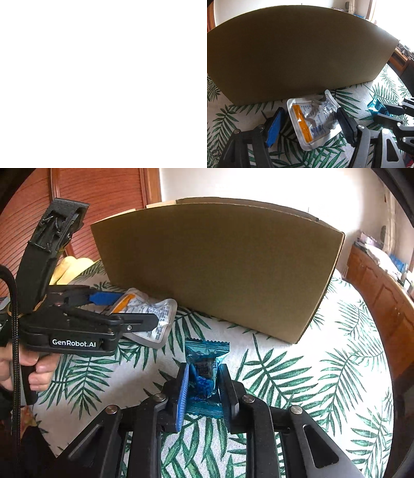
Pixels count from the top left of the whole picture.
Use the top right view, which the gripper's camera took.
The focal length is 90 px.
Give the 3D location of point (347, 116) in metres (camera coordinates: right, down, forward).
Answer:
(0.041, 0.035, 0.089)

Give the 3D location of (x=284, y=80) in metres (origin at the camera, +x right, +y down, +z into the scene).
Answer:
(-0.029, -0.004, 0.099)

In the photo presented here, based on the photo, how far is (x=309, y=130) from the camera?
0.313ft

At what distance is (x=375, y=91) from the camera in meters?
0.165

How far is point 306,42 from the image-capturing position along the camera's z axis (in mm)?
68

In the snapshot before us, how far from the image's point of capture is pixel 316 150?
9.1 cm

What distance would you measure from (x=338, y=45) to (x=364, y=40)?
3.5cm

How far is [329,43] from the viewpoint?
0.075m

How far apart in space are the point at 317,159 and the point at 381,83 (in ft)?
0.739

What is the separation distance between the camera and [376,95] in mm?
158

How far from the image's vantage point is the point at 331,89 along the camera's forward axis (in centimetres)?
15.1

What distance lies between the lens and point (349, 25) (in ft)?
0.201

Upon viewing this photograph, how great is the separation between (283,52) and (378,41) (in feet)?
0.386

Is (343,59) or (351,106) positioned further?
(351,106)

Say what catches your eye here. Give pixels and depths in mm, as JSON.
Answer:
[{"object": "cardboard box", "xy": [297, 49], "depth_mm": 72}, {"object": "silver pouch", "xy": [313, 120], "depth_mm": 103}]

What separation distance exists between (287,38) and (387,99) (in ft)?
0.749

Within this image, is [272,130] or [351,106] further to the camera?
[351,106]

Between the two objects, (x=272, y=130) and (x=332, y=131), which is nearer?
(x=272, y=130)
